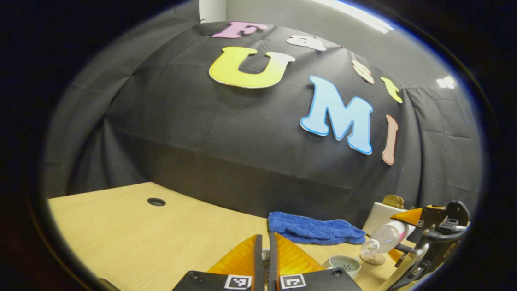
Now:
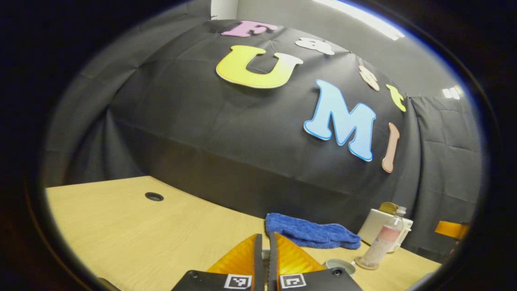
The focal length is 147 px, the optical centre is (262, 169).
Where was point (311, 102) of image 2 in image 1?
[306, 98]
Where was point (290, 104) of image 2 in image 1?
[286, 102]
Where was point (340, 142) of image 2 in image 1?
[338, 137]
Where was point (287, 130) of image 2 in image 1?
[284, 128]
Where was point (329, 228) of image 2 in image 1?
[333, 224]
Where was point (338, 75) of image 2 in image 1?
[331, 70]
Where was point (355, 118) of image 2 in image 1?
[352, 112]
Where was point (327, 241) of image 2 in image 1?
[331, 237]
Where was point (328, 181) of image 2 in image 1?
[329, 176]
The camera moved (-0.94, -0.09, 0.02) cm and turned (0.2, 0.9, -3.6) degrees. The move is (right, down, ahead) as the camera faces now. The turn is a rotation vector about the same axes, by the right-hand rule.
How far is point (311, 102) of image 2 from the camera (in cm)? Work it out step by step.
Same point in image 1: (306, 98)
Lens distortion: too large to triangulate
Depth by eye ≈ 51.9 cm
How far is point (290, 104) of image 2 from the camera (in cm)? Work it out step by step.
Same point in image 1: (286, 102)
Lens distortion: too large to triangulate
Depth by eye ≈ 50.8 cm
